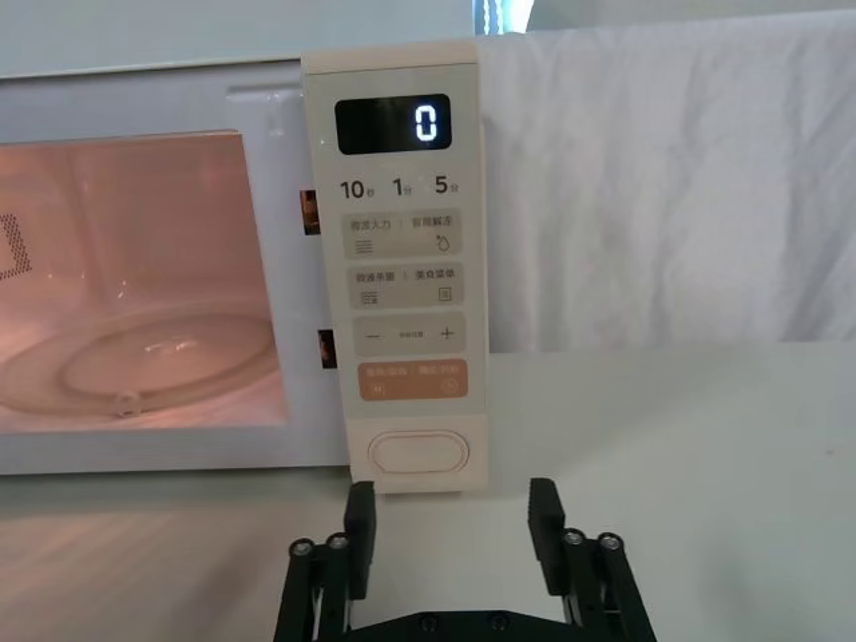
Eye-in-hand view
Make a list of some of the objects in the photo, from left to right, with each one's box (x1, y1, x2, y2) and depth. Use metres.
- white microwave oven: [0, 43, 487, 490]; 0.267 m
- white cloth: [479, 12, 856, 352]; 0.553 m

